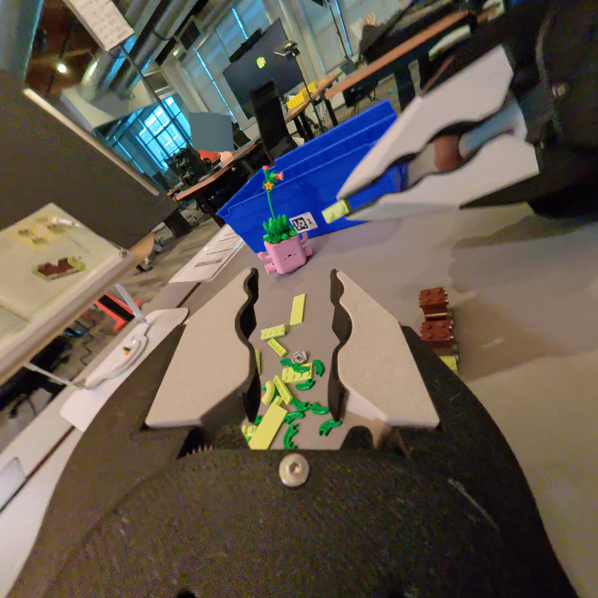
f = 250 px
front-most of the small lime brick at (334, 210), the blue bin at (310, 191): The small lime brick
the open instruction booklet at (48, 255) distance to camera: 32.4 centimetres
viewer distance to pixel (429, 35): 104.9 centimetres
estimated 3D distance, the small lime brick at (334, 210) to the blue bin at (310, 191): 22.4 centimetres
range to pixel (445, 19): 102.1 centimetres
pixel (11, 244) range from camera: 30.8 centimetres
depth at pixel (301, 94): 350.9 centimetres
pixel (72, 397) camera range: 43.4 centimetres
